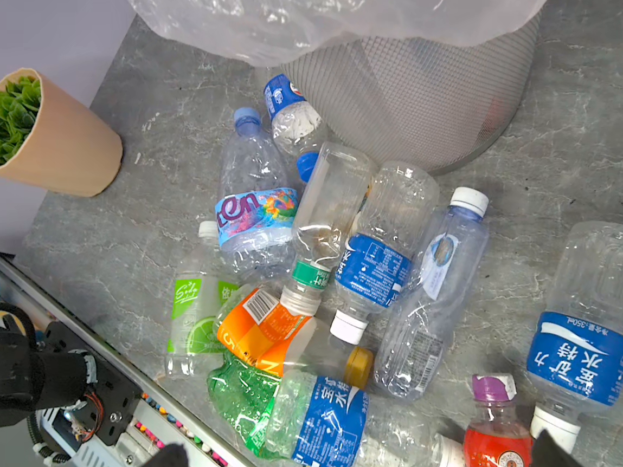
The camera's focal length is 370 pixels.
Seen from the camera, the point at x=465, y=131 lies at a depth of 0.311m.
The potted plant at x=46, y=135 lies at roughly 0.506m from the camera.
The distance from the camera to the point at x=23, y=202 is 0.692m.
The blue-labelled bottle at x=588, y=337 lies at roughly 0.230m from the camera.
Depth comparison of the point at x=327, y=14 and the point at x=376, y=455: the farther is the point at x=376, y=455.
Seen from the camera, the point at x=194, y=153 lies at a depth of 0.545m.
